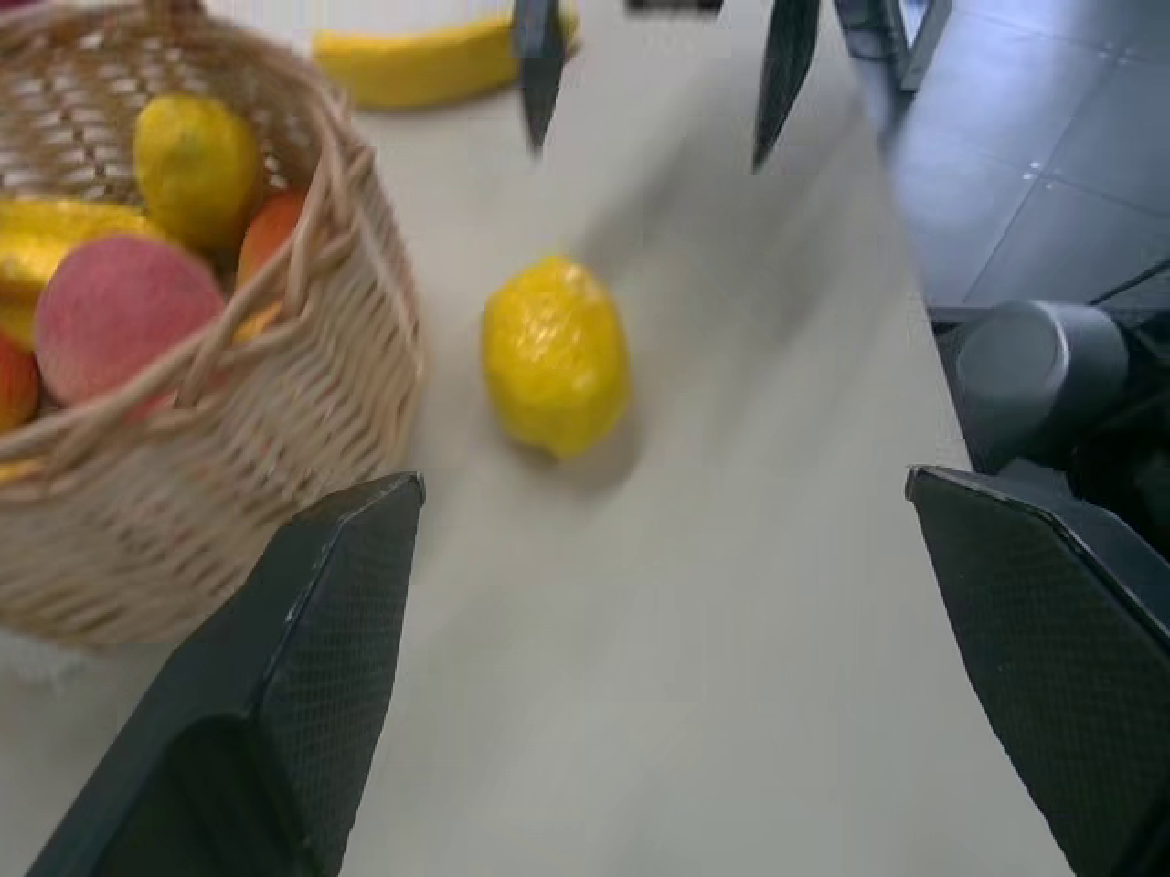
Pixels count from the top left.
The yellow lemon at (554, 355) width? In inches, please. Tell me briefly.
From the image, the width of the yellow lemon at (554, 355) is estimated at 1.9 in.

